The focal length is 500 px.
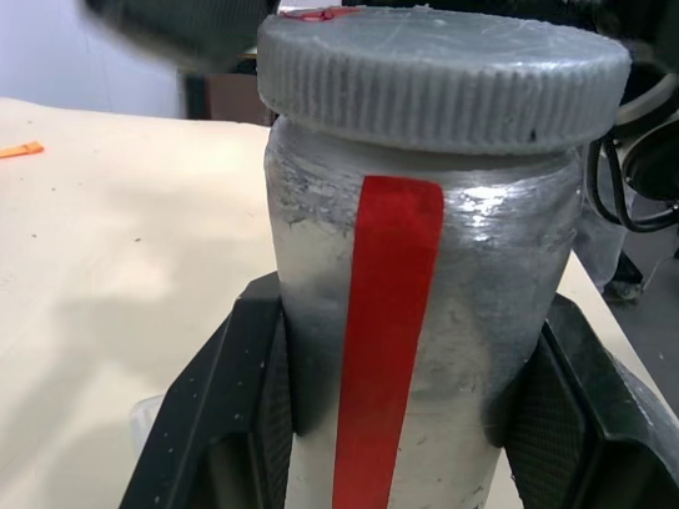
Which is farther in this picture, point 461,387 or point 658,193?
point 658,193

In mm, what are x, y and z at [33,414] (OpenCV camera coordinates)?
(-160, 84, 260)

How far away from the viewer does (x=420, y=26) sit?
6.6 cm

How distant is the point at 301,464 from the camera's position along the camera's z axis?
8.4 centimetres

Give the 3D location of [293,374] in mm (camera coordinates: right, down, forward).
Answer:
(-7, 19, 77)

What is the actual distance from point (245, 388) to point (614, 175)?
27.2 cm

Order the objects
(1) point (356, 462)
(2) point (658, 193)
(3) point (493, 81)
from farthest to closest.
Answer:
(2) point (658, 193) > (1) point (356, 462) > (3) point (493, 81)

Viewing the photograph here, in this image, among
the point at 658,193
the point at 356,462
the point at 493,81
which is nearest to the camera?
the point at 493,81

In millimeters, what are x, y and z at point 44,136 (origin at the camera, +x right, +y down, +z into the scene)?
(-336, -135, 567)

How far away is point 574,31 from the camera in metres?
0.07

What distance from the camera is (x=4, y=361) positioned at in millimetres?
289

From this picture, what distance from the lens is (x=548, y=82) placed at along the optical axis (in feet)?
0.17

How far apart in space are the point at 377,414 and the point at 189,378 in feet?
0.09

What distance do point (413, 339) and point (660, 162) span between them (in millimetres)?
262

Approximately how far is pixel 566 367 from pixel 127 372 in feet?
0.90

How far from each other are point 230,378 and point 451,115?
4.2cm

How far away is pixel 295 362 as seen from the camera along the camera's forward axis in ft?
0.25

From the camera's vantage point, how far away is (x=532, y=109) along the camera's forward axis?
0.05 m

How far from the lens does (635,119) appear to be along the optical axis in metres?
0.25

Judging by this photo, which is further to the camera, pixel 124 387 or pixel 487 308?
pixel 124 387

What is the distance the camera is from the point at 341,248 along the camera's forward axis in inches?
2.37

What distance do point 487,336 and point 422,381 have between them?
0.034ft

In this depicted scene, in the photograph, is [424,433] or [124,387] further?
[124,387]
